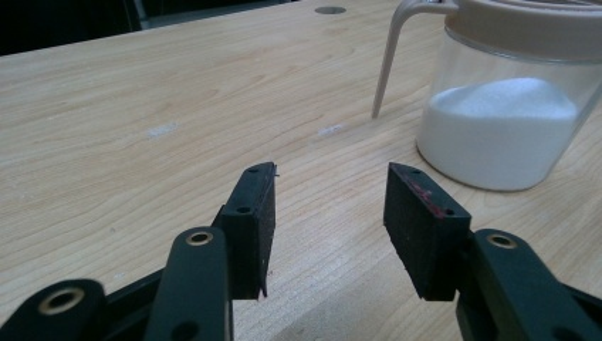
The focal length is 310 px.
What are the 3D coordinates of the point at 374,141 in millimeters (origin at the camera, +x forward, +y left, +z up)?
(214, -51, 20)

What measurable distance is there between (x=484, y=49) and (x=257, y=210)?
12.9 cm

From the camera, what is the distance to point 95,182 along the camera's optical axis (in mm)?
188

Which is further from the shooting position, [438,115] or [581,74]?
[438,115]

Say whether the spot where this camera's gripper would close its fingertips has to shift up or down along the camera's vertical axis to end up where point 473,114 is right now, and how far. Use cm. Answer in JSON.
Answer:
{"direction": "up", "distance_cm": 3.6}

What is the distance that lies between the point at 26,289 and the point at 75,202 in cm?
5.3

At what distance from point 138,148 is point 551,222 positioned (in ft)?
0.826

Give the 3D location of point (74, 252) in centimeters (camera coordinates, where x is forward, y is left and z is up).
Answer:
(15.0, 11.2, -4.0)

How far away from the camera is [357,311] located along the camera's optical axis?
12.5cm

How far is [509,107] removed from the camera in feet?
0.476

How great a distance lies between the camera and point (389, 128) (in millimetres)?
226

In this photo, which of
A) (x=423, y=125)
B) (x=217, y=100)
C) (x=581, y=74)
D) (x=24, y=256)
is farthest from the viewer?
(x=217, y=100)

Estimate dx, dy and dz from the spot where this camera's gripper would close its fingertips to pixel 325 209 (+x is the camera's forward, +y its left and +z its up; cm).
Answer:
(5.4, -0.4, -1.4)

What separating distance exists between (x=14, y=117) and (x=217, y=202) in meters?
0.212

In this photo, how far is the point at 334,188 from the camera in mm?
180

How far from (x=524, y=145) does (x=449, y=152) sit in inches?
1.39

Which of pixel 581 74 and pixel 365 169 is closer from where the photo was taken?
pixel 581 74

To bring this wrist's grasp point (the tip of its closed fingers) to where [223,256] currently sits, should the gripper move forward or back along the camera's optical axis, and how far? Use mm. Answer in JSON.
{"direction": "back", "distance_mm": 52}

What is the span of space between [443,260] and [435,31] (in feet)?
1.308

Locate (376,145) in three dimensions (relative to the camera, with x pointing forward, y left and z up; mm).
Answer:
(210, -52, 17)

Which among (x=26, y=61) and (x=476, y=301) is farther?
(x=26, y=61)

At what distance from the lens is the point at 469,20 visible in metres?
0.137

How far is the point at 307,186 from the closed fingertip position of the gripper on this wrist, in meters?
0.068

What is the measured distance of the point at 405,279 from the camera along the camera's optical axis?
0.444 ft

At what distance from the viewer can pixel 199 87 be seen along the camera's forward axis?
284 mm

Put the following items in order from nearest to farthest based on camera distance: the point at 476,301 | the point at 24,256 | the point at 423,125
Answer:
the point at 476,301 → the point at 24,256 → the point at 423,125

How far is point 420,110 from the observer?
0.245m
